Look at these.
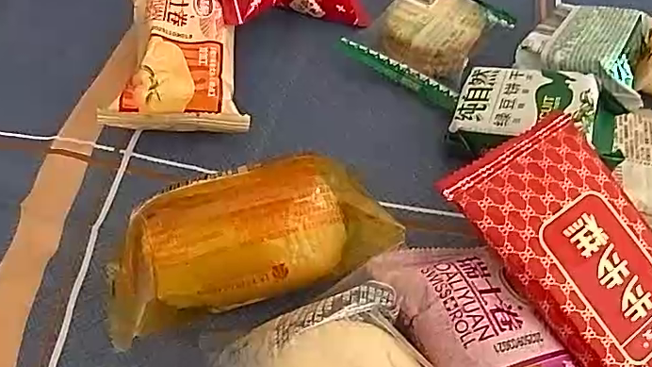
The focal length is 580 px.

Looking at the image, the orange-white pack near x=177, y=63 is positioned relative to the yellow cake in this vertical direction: up.
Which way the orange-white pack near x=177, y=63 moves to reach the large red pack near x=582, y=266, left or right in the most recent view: right.
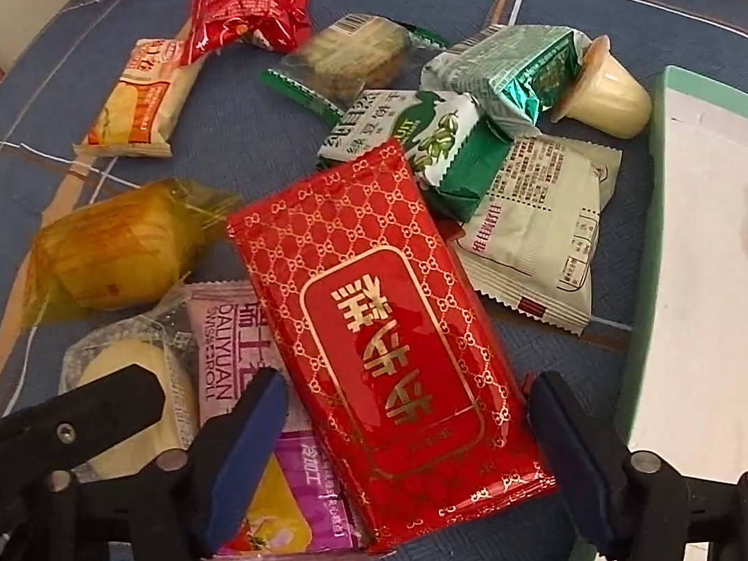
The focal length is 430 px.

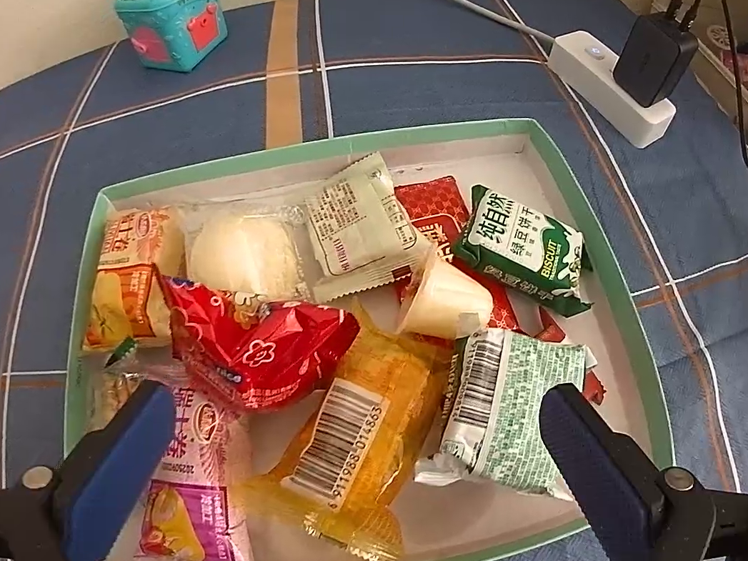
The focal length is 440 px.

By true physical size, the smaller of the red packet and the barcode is the barcode.
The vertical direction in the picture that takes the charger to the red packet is down.
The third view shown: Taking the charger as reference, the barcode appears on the left side in the photo.
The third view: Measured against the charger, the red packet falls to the left in the image.
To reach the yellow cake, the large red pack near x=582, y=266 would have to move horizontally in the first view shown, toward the left.
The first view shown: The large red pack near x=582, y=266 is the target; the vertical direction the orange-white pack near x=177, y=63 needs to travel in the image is down.
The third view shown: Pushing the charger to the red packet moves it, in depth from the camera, closer
